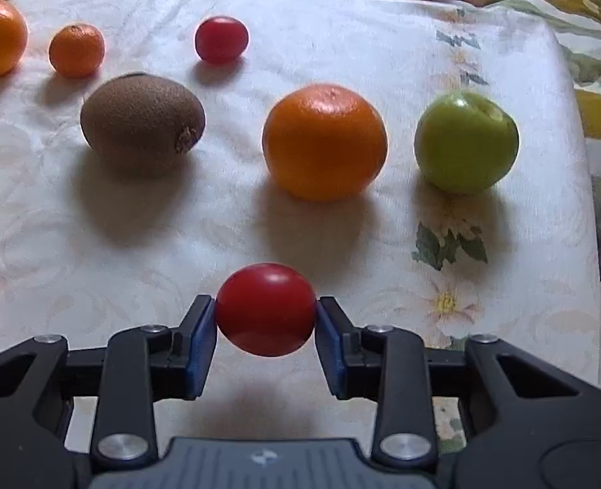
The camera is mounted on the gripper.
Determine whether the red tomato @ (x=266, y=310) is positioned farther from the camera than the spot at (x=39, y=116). No.
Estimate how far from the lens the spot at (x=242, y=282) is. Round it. 13 cm.
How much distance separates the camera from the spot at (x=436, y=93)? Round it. 28 cm.
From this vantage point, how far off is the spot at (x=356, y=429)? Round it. 16 cm.
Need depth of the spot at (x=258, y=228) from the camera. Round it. 21 cm.
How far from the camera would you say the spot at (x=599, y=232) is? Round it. 42 cm.
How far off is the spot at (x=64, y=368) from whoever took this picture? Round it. 8 cm.
